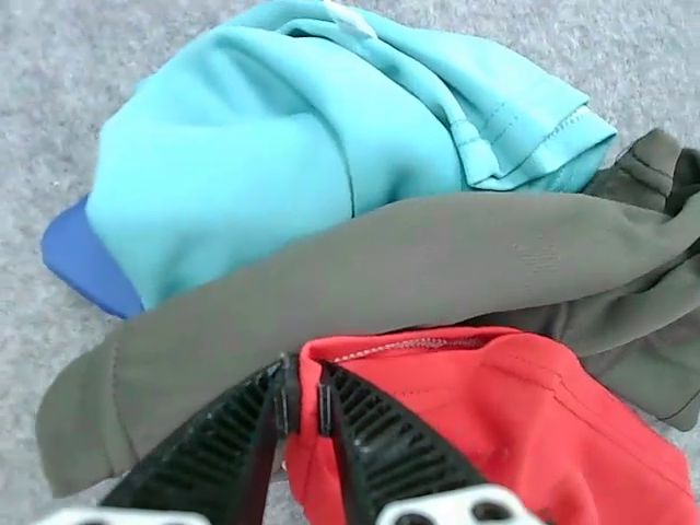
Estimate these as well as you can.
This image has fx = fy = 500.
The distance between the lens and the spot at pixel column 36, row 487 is 22.4 cm.
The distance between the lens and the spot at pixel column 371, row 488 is 8.1 cm.
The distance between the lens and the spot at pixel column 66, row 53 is 19.3 cm.
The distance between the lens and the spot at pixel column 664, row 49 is 21.4 cm.
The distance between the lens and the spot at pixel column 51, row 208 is 20.1 cm.
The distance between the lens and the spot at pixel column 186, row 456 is 8.6 cm.
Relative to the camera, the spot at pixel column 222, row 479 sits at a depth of 8.2 cm.
